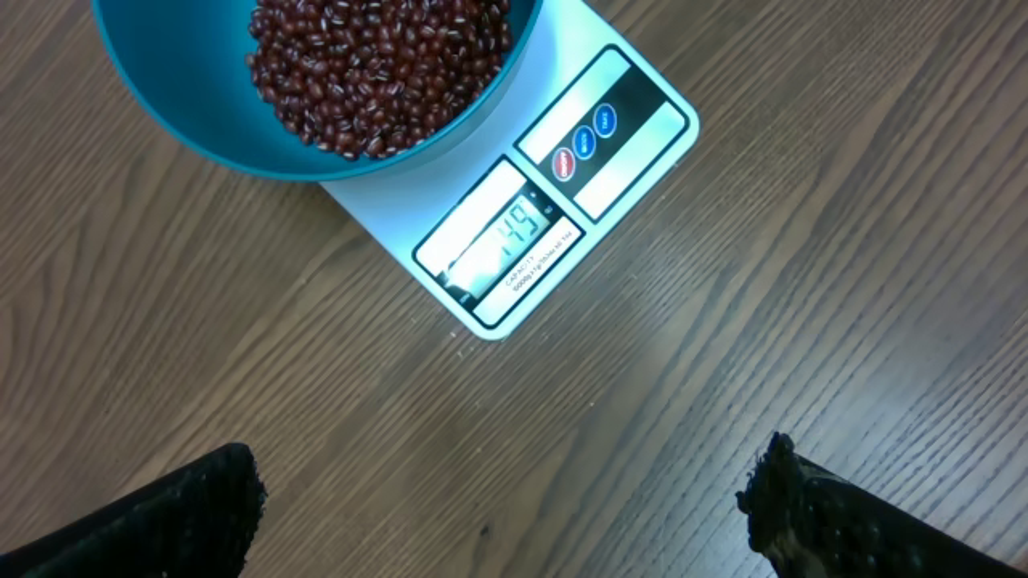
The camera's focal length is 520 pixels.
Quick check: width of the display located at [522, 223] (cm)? 2.0
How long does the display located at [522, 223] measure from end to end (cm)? 5.3
